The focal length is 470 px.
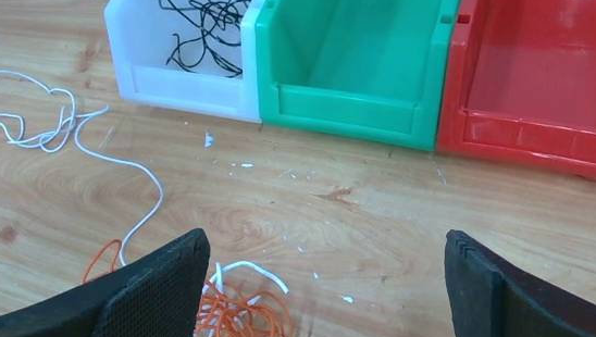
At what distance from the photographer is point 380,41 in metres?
0.365

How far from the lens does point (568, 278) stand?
25.4 cm

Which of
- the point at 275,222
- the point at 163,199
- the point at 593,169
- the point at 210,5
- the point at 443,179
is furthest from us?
the point at 210,5

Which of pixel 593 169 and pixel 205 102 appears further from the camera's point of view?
pixel 205 102

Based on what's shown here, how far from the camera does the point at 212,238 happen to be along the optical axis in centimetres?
33.2

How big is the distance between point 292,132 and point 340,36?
0.300ft

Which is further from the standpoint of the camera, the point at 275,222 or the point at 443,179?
the point at 275,222

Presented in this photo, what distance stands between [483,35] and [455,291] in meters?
0.267

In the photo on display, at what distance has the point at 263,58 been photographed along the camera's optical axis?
306 millimetres

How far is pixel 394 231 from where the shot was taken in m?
0.297

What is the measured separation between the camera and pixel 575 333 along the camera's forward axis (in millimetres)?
65

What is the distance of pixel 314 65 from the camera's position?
37.1 centimetres

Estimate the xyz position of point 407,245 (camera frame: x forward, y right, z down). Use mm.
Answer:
(290, 70, 49)

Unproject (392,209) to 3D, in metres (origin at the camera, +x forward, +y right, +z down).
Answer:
(0.304, 0.062, 0.027)

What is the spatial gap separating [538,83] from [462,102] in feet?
0.273

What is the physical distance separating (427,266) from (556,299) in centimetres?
20.0

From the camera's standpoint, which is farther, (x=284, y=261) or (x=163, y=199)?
(x=163, y=199)

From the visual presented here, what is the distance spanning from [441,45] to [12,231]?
34.9 cm

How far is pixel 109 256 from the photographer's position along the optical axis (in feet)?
1.148

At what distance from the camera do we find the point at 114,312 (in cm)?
9.1

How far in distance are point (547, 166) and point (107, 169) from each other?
32.7 cm

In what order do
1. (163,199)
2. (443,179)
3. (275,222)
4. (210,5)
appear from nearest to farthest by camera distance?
(443,179)
(275,222)
(163,199)
(210,5)

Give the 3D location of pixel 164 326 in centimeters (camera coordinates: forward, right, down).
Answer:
(11.5, -3.2, 3.8)
